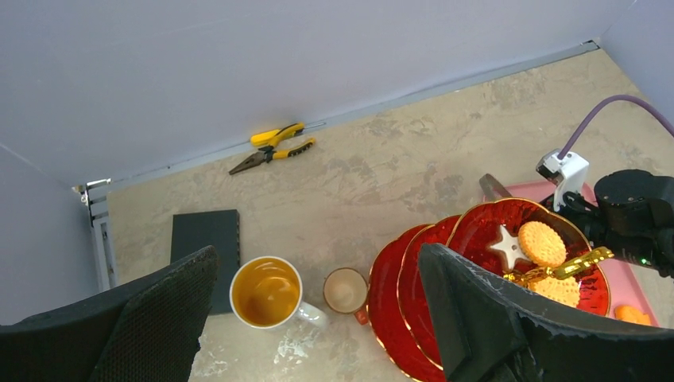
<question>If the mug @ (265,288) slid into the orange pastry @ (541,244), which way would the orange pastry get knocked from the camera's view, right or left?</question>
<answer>right</answer>
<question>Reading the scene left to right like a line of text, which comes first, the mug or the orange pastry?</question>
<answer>the mug</answer>
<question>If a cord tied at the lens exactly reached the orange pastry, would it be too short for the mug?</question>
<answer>yes</answer>
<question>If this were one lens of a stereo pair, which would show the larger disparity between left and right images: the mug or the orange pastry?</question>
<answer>the orange pastry</answer>
